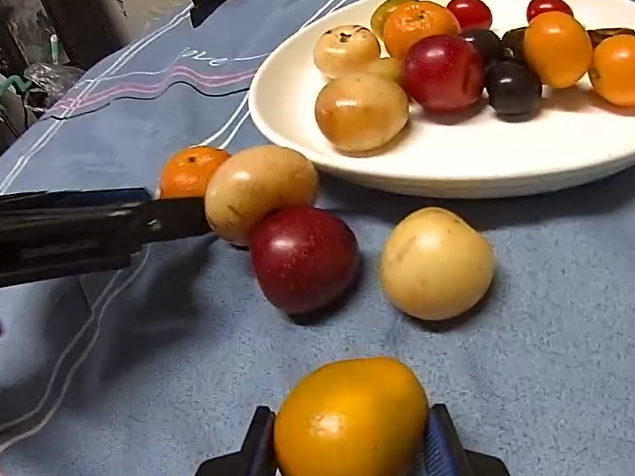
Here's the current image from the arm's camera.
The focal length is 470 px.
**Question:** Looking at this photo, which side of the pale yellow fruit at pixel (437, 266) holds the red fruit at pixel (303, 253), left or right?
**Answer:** left

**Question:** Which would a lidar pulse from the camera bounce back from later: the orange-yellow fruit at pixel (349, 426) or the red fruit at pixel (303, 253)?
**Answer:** the red fruit

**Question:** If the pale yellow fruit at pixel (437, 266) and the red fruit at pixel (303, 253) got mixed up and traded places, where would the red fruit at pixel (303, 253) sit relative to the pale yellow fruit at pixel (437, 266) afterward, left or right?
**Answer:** right

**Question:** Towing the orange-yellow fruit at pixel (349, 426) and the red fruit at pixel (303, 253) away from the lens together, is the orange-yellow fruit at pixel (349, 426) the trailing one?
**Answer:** yes

